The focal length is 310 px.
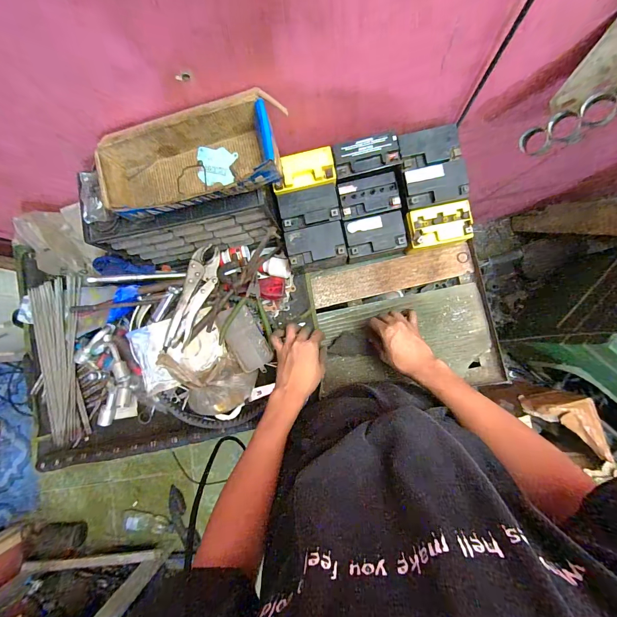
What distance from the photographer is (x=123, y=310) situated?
24.69 inches

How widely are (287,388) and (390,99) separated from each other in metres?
0.508

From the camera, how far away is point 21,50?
0.348 m

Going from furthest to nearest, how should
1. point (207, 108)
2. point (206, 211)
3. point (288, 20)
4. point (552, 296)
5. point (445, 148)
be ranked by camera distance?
point (552, 296), point (445, 148), point (206, 211), point (207, 108), point (288, 20)

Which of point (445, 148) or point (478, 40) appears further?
point (445, 148)

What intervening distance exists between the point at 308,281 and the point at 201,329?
238 millimetres

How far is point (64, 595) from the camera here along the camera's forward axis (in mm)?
1153

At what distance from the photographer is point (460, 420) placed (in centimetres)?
45.8

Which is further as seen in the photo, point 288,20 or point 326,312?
point 326,312

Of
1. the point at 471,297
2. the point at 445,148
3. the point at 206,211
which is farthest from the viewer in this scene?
the point at 471,297

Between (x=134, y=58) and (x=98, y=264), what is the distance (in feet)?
1.315

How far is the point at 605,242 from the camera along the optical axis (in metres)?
1.059

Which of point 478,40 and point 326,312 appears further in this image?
point 326,312

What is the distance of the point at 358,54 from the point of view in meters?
0.420

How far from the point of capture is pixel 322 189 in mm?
578

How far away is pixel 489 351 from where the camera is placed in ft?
2.071

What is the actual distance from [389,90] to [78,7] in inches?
15.94

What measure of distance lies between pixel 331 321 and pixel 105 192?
446mm

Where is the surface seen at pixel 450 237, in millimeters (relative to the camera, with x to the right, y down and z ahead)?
(265, -133, 585)

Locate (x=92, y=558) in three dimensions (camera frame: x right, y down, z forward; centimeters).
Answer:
(-89.5, 103.6, 130.1)

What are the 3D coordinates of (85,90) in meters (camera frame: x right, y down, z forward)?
(-0.297, -0.290, 0.419)

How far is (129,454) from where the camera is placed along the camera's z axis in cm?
65.4

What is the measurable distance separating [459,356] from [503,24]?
0.527 m
